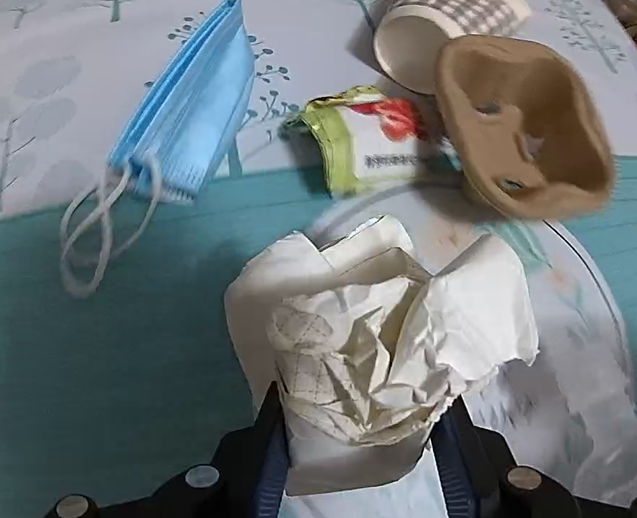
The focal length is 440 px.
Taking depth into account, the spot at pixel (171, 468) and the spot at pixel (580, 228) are 10 inches apart.
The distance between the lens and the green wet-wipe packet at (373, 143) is 8 inches.
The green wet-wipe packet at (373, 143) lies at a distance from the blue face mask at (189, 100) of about 3 inches.
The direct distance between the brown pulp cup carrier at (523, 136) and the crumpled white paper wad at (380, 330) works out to 8 inches.
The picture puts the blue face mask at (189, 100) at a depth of 7 inches.
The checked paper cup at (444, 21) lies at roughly 8 inches from the camera.
